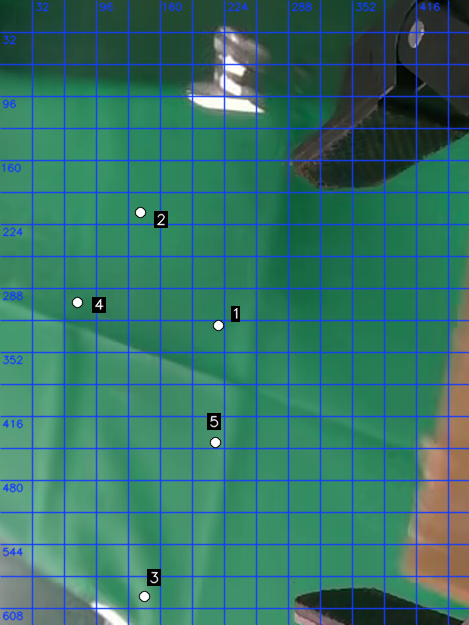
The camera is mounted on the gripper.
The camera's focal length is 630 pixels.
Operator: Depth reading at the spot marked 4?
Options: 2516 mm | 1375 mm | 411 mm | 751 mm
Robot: 751 mm
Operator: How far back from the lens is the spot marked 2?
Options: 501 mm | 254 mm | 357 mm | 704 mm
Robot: 704 mm
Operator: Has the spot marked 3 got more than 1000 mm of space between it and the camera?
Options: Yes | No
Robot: No
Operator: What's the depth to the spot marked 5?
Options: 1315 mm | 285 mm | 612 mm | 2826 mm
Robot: 612 mm
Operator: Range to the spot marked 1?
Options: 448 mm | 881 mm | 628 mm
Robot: 628 mm
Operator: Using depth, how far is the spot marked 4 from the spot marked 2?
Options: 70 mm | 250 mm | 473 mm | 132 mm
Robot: 132 mm
